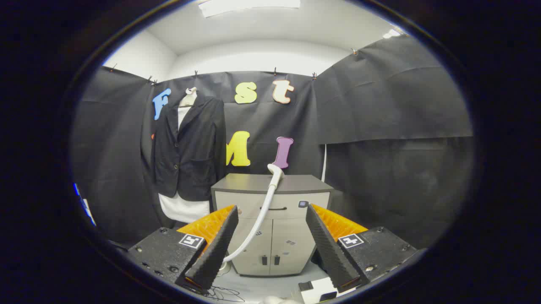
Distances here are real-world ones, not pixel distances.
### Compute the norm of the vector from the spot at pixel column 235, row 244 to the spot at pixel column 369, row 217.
They're about 31.8 inches apart.

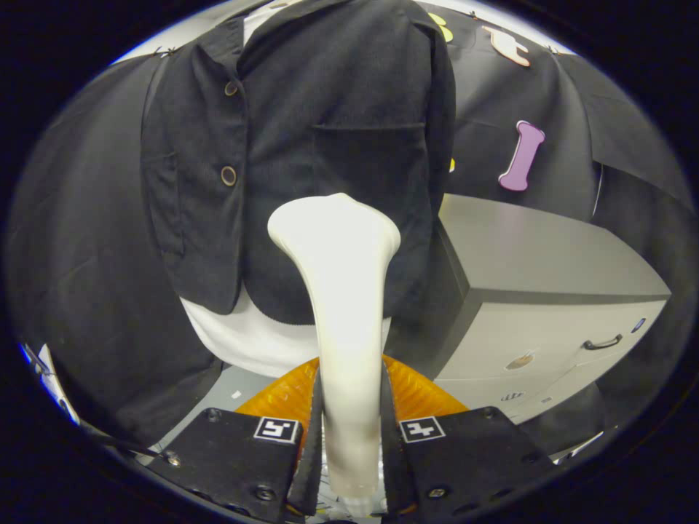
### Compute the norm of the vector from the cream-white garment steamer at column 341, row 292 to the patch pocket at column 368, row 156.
They're about 5.5 inches apart.

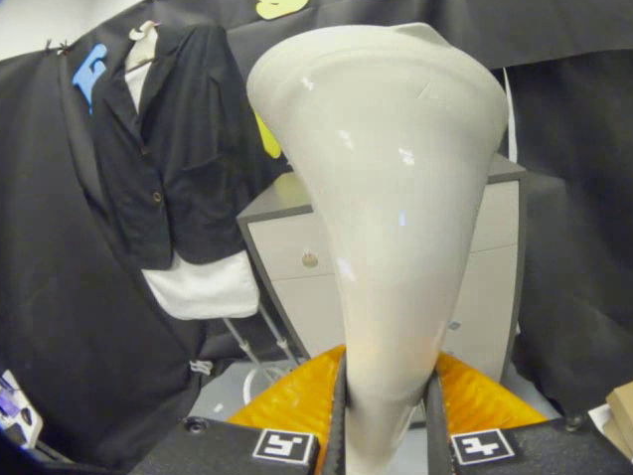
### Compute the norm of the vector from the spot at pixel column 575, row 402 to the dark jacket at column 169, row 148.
They're about 60.7 inches apart.

